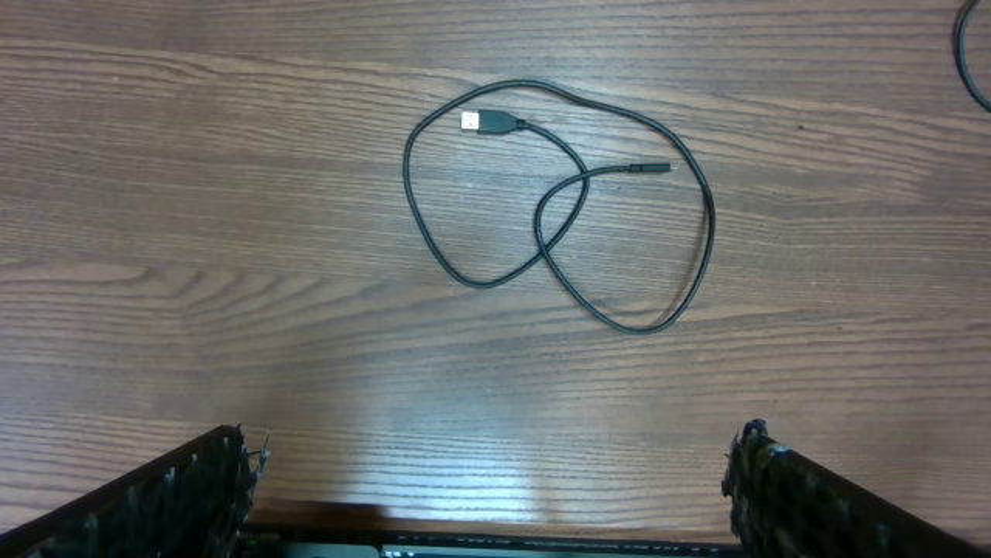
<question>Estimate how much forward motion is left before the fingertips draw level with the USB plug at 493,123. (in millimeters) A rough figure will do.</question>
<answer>315 mm</answer>
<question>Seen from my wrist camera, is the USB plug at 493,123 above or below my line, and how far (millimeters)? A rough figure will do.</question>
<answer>up: 12 mm</answer>
